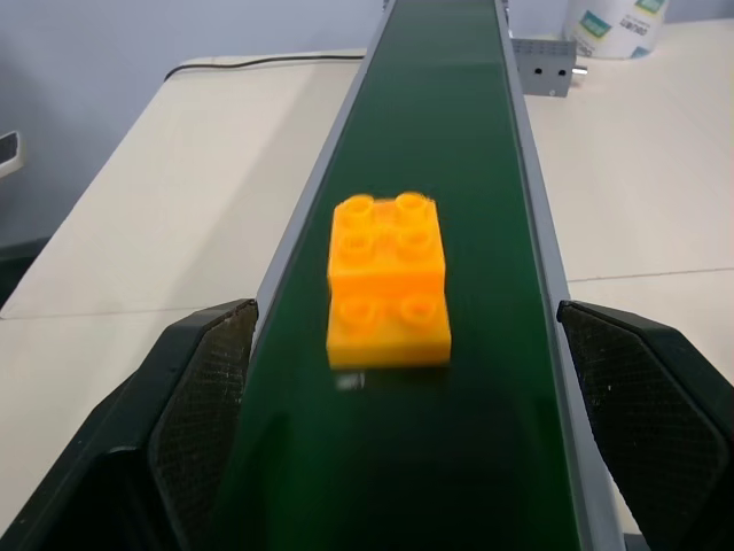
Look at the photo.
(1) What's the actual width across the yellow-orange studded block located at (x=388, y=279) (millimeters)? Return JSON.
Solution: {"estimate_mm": 29}
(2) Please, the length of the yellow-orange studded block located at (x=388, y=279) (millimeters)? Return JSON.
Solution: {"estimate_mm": 46}
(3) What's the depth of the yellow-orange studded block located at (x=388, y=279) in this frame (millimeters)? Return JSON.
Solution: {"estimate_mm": 113}
